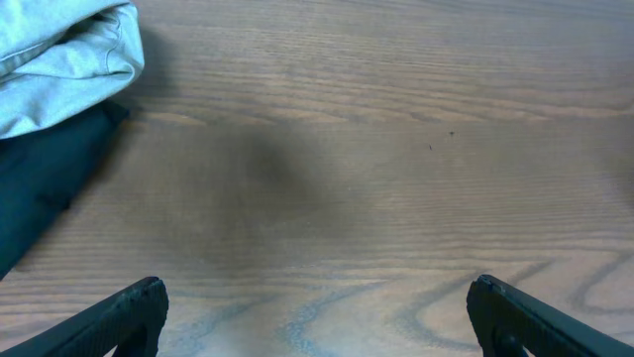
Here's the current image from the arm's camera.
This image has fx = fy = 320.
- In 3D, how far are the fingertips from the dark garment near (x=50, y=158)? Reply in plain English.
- Straight-line range from the fingertips to the dark garment near (x=50, y=158): 0.250 meters.
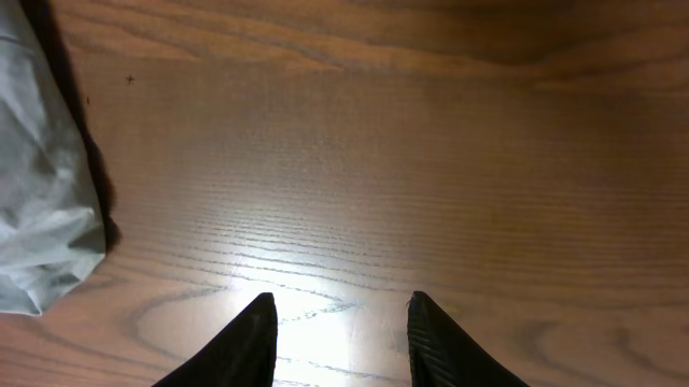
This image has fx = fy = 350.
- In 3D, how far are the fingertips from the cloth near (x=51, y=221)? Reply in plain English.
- Straight-line range from the fingertips to the cloth near (x=51, y=221): 0.300 meters.
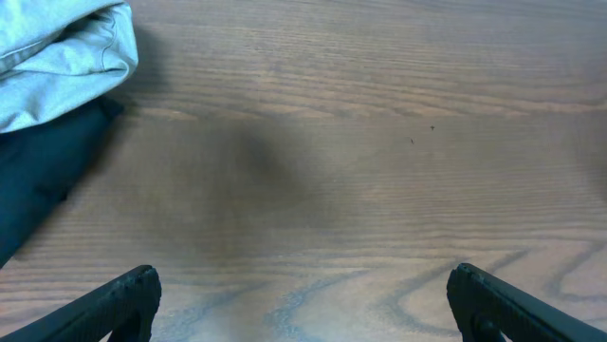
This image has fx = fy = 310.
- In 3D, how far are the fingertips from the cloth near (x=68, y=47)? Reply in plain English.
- Straight-line range from the fingertips to the cloth near (x=68, y=47): 0.260 meters.
